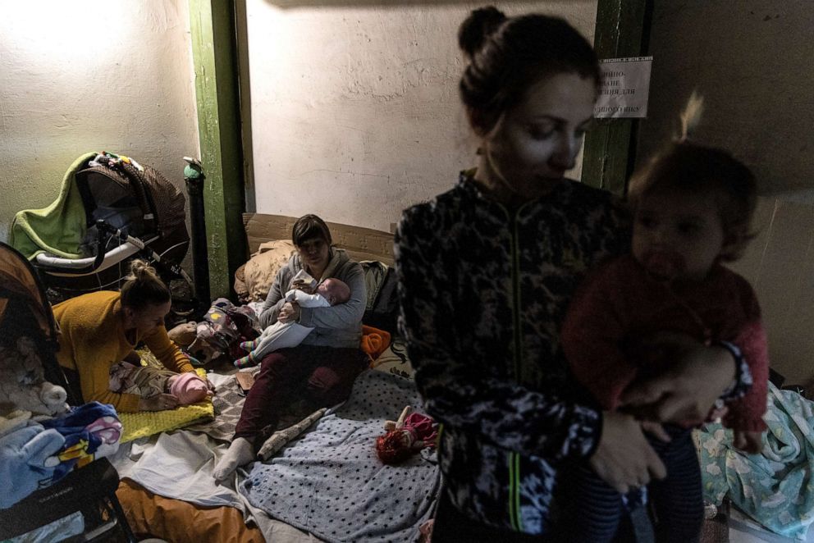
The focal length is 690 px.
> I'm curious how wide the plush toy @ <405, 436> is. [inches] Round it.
6 inches
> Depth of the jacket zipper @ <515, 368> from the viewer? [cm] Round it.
118 centimetres
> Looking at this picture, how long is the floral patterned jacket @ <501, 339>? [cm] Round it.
60 centimetres
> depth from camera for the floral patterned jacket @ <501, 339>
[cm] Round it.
118 centimetres
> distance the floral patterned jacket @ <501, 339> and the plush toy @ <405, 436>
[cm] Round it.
170 centimetres
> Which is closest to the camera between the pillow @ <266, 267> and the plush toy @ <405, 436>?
the plush toy
